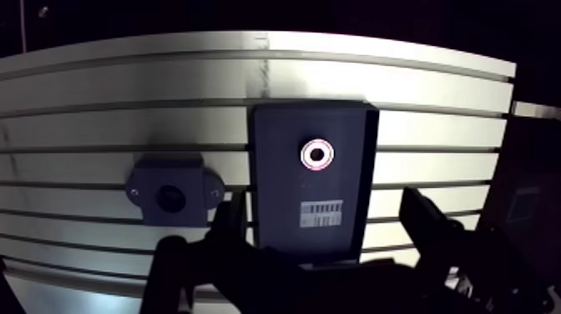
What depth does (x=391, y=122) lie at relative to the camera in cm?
34.2

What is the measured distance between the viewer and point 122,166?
0.348 meters

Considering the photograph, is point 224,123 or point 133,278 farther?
point 133,278

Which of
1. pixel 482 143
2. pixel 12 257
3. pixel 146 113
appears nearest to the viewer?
pixel 146 113

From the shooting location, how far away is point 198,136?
1.108ft

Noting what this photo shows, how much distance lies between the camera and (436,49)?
0.309 metres

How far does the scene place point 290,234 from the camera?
1.266 feet

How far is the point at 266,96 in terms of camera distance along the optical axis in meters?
0.324

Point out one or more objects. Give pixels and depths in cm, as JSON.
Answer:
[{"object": "housing", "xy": [170, 194], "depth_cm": 34.6}, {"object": "white label", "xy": [321, 213], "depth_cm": 37.6}, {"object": "dark tray", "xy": [275, 192], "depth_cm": 36.2}, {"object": "slotted table", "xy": [433, 83], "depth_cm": 32.5}, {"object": "bearing", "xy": [317, 153], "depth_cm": 34.1}]

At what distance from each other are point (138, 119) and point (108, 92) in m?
0.047

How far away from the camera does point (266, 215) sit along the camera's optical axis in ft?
1.227

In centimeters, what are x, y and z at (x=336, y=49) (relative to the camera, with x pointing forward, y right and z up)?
(30.7, 6.9, 11.2)

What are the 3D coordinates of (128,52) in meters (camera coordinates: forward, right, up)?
(0.297, -0.146, 0.112)

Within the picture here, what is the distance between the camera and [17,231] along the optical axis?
0.381 metres

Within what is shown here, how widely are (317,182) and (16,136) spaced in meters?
0.390

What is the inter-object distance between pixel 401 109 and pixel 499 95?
152 mm

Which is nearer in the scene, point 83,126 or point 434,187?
point 83,126
